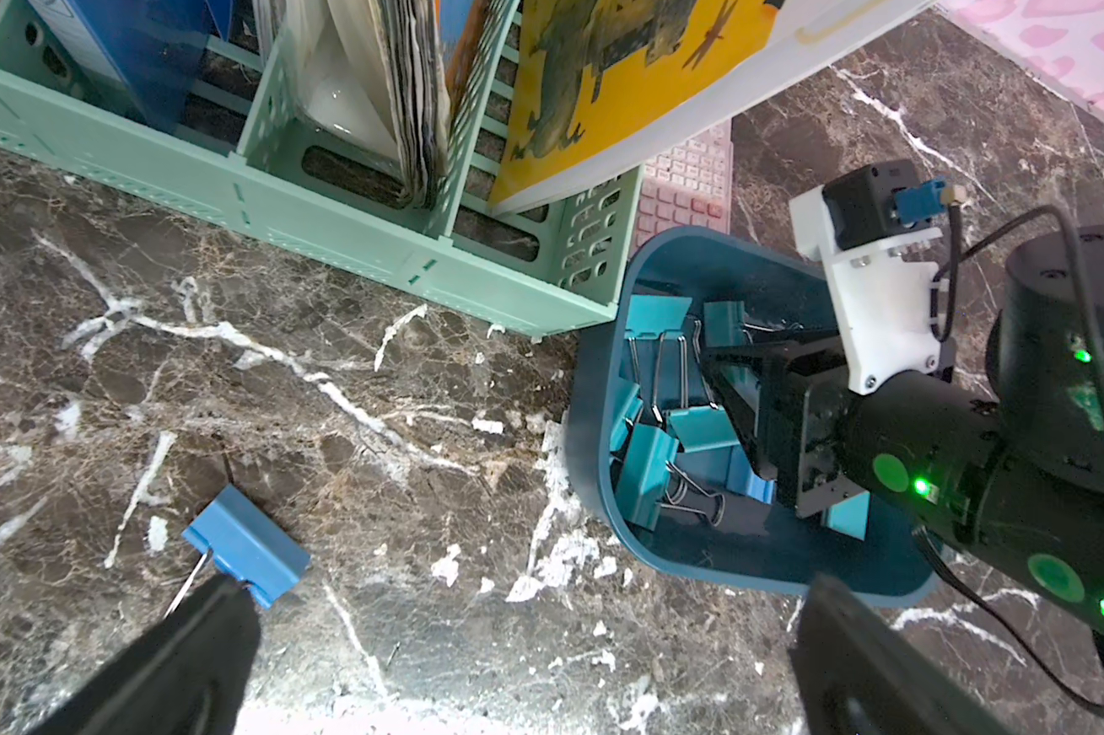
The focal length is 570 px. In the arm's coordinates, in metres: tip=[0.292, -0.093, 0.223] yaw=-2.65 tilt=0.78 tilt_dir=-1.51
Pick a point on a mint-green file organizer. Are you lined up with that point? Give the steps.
Mint-green file organizer: pixel (343, 217)
Where the gripper would land if it went straight down: (361, 483)
Gap right in the picture: about -0.023 m
Gap up in the picture: about 0.101 m
Picture right, in the arm's axes = (cos(yaw), sin(yaw)) = (cos(-2.65), sin(-2.65)) = (-0.882, -0.472)
Picture up, in the arm's axes = (-sin(yaw), cos(yaw)) = (0.472, -0.882)
Move = gap right * picture right + gap up * picture up = -0.023 * (-0.882, -0.472) + 0.101 * (0.472, -0.882) = (0.068, -0.078) m
Target = tip + move = (0.292, -0.093) + (0.068, -0.078) = (0.360, -0.171) m
Length of the move = sqrt(0.068^2 + (-0.078)^2) = 0.103 m
Lined up (within 0.02 m)? 0.103 >= 0.02, so no
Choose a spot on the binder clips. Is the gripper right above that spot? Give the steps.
Binder clips: pixel (659, 434)
Where the gripper would land if it went straight down: (361, 483)
Gap right in the picture: about 0.162 m
Gap up in the picture: about 0.020 m
Picture right, in the arm's axes = (cos(yaw), sin(yaw)) = (cos(-2.65), sin(-2.65)) = (-0.882, -0.472)
Picture up, in the arm's axes = (-sin(yaw), cos(yaw)) = (0.472, -0.882)
Move = gap right * picture right + gap up * picture up = 0.162 * (-0.882, -0.472) + 0.020 * (0.472, -0.882) = (-0.133, -0.094) m
Target = tip + move = (0.292, -0.093) + (-0.133, -0.094) = (0.159, -0.187) m
Length of the move = sqrt((-0.133)^2 + (-0.094)^2) = 0.163 m
Lined up (within 0.02 m)? 0.163 >= 0.02, so no
